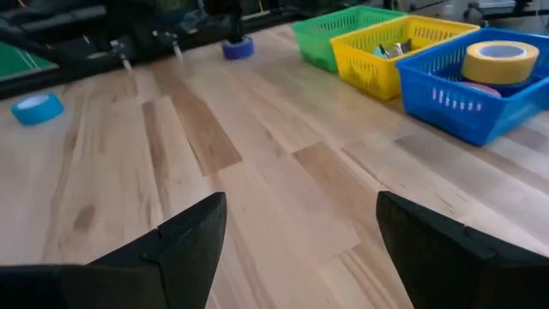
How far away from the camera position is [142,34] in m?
0.574

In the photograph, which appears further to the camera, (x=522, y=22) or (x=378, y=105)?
(x=522, y=22)

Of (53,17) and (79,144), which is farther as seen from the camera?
(53,17)

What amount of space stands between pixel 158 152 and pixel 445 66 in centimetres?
34.9

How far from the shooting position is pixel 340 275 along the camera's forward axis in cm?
17.7

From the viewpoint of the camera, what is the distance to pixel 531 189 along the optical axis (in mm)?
210

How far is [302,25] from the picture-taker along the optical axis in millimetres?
463

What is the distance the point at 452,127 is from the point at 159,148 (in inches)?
12.38

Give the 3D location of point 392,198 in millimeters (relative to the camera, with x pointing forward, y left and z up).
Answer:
(96, -39, -15)

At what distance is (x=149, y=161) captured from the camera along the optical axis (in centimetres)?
30.5

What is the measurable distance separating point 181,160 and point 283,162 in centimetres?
11.3

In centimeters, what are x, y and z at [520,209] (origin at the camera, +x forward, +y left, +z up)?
(19.7, -17.3, -4.0)

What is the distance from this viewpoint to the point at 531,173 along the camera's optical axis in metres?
0.221

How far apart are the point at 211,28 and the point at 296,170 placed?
1.780 feet

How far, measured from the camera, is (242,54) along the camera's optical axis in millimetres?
537

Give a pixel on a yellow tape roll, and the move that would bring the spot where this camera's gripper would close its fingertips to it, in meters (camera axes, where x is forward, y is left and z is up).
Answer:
(500, 59), offset (0.161, -0.207, 0.112)

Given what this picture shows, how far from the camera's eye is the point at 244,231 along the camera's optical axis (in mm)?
215

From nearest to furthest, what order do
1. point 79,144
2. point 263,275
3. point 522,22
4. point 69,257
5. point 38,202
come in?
point 263,275, point 69,257, point 38,202, point 79,144, point 522,22
